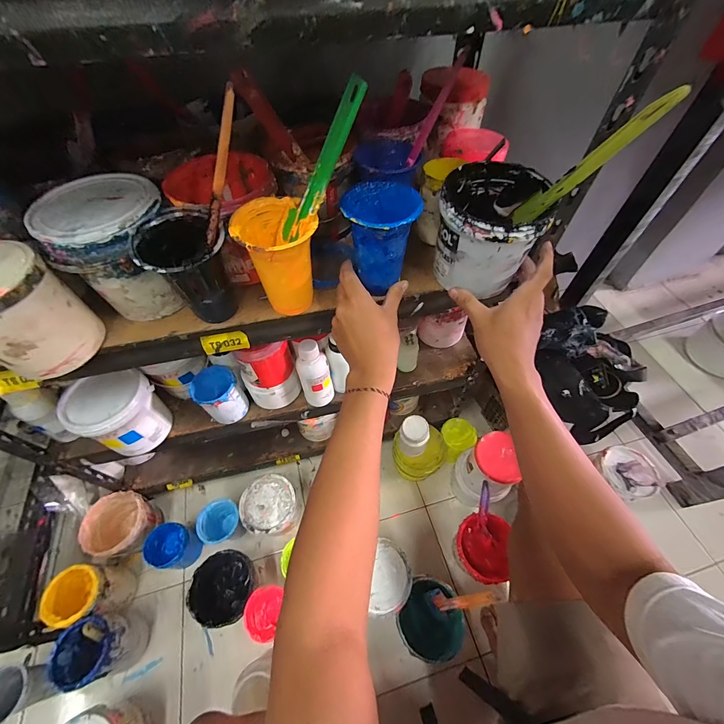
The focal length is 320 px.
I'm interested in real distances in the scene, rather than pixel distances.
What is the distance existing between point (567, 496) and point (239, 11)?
1.594ft

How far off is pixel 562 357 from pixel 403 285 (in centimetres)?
47.7

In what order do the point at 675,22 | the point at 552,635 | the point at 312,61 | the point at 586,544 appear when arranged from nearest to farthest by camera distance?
the point at 675,22
the point at 586,544
the point at 552,635
the point at 312,61

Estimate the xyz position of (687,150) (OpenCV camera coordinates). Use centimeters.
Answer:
(62.2, -40.4, 61.9)

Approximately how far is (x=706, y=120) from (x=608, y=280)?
65.6 centimetres

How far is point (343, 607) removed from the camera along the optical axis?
0.26 m

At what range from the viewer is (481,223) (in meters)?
0.34

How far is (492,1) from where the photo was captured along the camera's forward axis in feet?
0.72

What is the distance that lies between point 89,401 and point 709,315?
1.55 m

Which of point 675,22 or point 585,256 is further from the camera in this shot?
point 585,256

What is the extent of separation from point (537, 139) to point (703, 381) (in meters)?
0.91

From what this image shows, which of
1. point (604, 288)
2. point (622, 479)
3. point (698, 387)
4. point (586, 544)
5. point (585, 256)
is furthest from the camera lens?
point (604, 288)

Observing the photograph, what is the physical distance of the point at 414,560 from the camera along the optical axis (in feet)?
2.48

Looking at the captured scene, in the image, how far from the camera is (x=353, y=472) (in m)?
0.31

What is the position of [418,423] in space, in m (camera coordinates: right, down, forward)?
(0.125, 0.135, 0.715)

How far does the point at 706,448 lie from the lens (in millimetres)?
824

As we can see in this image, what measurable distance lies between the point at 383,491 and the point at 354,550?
594 millimetres

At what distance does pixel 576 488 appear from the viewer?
0.34 m

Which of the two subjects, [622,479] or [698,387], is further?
[698,387]

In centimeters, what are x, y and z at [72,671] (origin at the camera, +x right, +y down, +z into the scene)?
(-53.8, 57.6, 60.2)

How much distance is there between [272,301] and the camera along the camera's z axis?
408 millimetres

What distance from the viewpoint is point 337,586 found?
0.858 ft

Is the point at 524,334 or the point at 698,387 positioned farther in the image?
the point at 698,387
